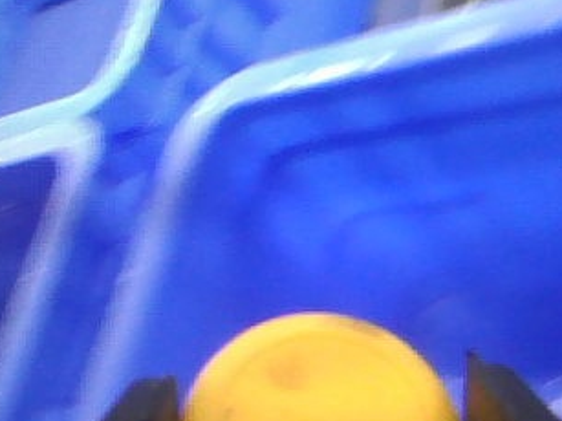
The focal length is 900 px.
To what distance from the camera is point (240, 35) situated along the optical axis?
1.432ft

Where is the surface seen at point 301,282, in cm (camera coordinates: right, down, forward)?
(0.8, 2.8, 34.9)

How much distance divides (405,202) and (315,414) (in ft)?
0.78

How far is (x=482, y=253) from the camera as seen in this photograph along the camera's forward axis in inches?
14.45

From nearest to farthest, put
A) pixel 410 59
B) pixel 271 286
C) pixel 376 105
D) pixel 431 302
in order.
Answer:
1. pixel 410 59
2. pixel 376 105
3. pixel 271 286
4. pixel 431 302

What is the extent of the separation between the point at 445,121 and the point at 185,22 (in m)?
0.16

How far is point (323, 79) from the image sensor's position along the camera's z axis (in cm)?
28.8

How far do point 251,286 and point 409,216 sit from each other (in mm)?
72

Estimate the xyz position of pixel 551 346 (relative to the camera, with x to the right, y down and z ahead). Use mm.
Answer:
(111, 56, 369)

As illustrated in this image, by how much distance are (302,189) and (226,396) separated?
232mm

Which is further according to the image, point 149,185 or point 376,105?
point 149,185

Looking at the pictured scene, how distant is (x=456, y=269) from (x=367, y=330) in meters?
0.27

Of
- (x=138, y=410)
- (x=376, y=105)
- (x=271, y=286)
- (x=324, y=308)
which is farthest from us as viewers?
(x=324, y=308)

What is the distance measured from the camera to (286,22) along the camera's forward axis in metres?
0.47

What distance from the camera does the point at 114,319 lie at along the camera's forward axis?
0.29 m

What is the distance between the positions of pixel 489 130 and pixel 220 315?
110 millimetres

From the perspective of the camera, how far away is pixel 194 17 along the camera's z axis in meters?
0.41

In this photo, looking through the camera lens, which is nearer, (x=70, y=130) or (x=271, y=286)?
(x=271, y=286)

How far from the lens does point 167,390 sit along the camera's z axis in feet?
0.36

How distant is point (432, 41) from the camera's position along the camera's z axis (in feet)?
0.87

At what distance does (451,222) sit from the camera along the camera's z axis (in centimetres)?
34.9

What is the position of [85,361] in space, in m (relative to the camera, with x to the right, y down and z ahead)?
(-0.072, 0.055, 0.336)

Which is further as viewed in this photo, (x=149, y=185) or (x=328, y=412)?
(x=149, y=185)
